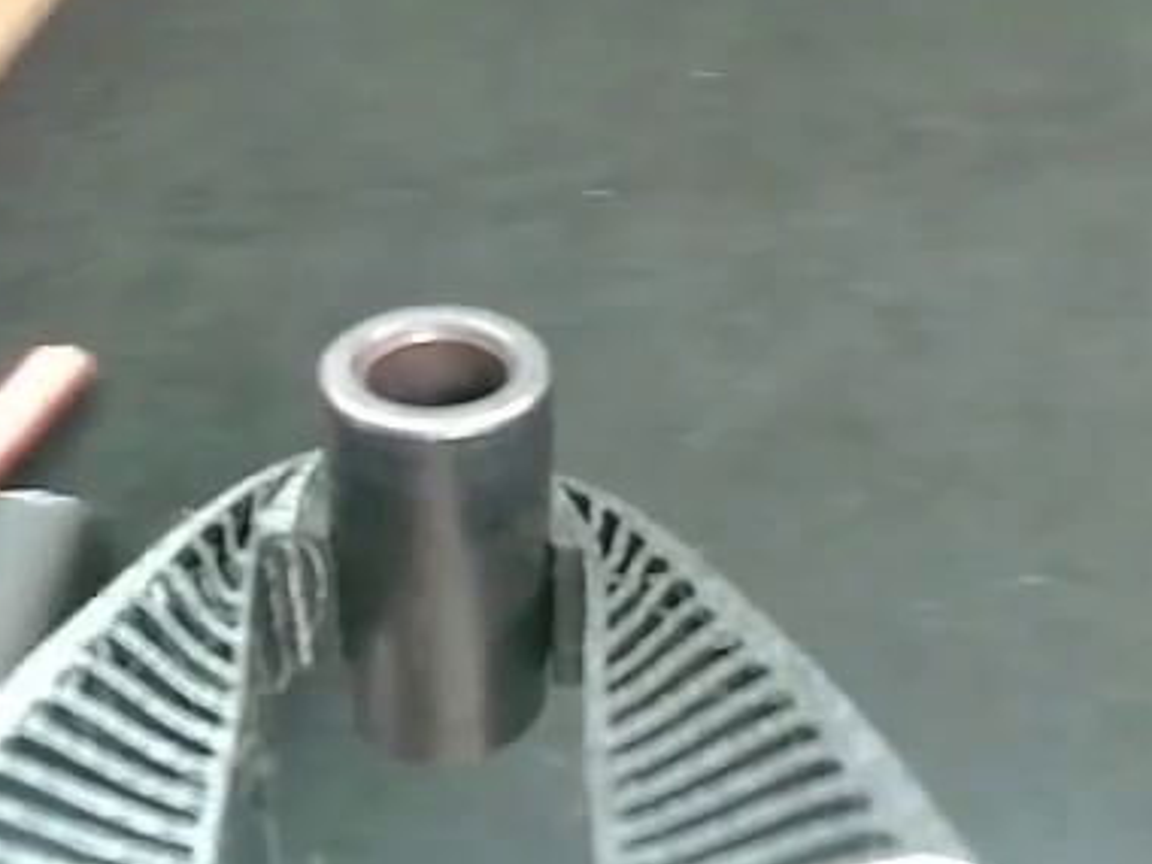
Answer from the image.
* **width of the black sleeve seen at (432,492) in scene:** 18mm
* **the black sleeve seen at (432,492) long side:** 40mm
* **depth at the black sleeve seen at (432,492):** 106mm
